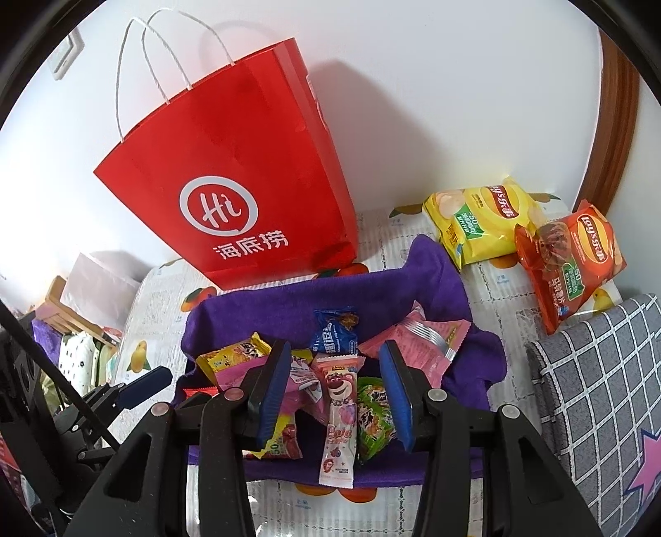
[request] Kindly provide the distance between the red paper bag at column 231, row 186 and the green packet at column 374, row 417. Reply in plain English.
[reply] Around 229 millimeters, point to point.
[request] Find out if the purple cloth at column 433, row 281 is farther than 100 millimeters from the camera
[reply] yes
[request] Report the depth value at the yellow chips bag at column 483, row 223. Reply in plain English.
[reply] 260 millimeters from the camera.
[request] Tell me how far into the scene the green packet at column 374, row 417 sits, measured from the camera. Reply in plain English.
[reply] Close to 177 millimeters.
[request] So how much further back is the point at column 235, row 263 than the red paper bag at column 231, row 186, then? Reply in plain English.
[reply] 108 millimeters.
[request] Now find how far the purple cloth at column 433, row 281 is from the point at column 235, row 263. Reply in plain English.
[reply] Approximately 242 millimeters.
